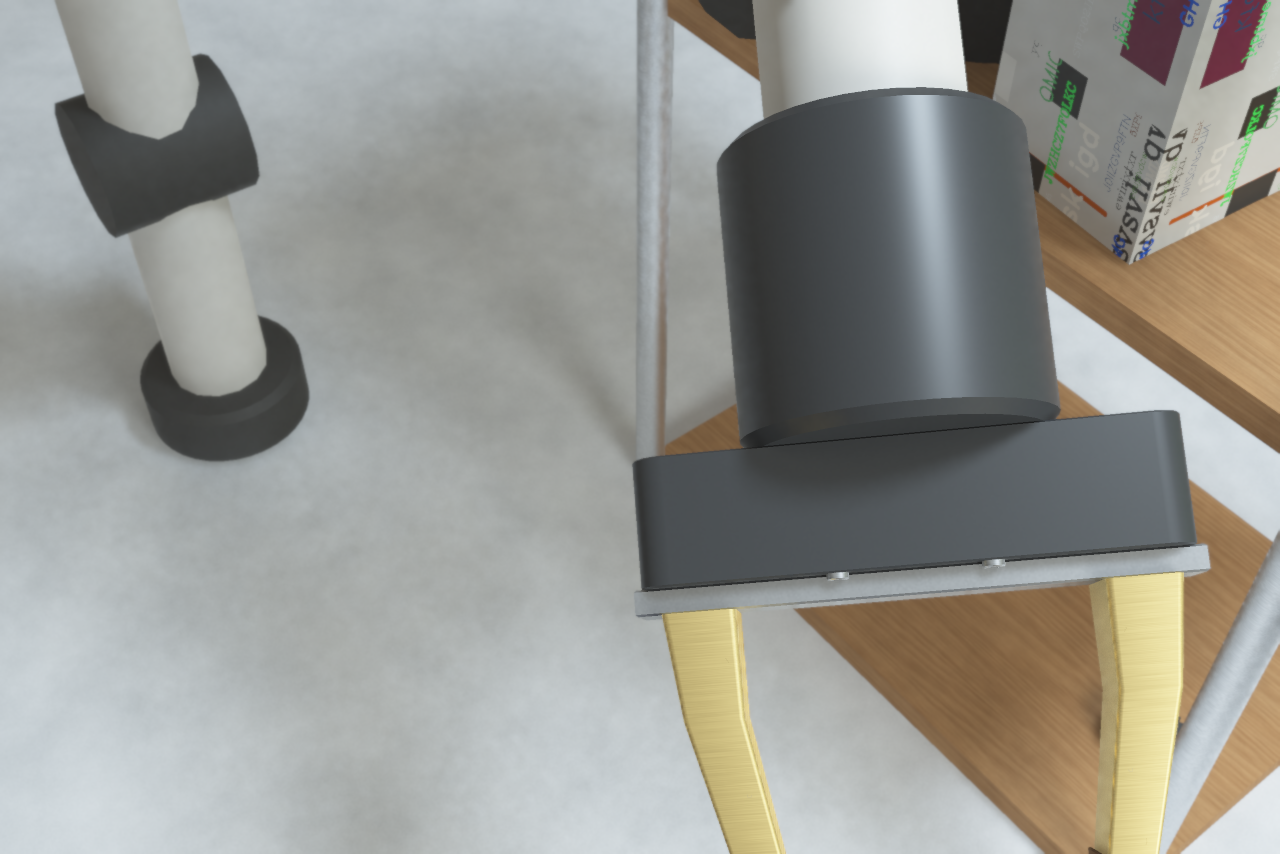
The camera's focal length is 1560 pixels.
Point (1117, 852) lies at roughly 32.9 centimetres from the camera.
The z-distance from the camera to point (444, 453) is 81.6 centimetres.
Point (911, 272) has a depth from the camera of 32.7 centimetres.
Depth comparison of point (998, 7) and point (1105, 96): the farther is point (998, 7).
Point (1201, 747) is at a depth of 53.3 centimetres.
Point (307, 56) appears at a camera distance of 105.4 centimetres.
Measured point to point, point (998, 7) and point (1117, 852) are 31.6 centimetres apart.
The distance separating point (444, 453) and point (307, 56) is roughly 37.6 centimetres.
